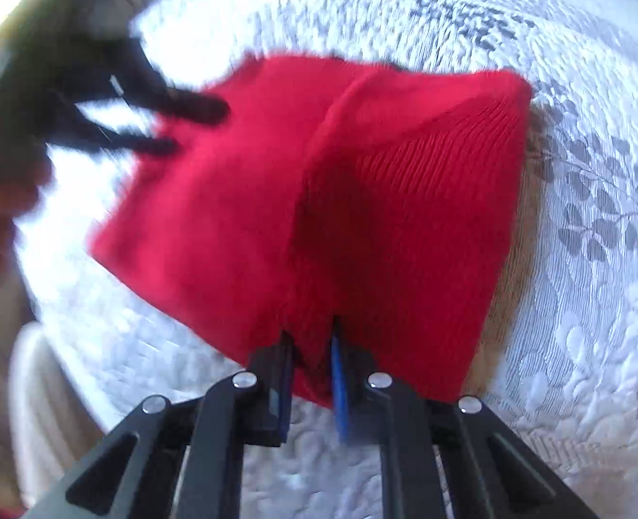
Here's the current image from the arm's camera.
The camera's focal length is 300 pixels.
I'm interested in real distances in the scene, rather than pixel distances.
The vector from the spot at (373, 18) to the spot at (414, 43) has a length of 3.5 inches.
The estimated depth of the spot at (464, 69) from the camera is 9.0 inches.
Along the camera's viewing axis, the spot at (414, 43) is 10.2 inches out.
The actual distance between the spot at (404, 246) and the spot at (464, 69) is close to 8.7 inches.
In the real scene, the spot at (279, 501) and the spot at (412, 38) are separated by 18.2 inches, point to point.
The distance between the lens and the spot at (279, 501) is 6.0 inches.
In this image, the depth of the spot at (456, 350) is roughly 6.0 inches.
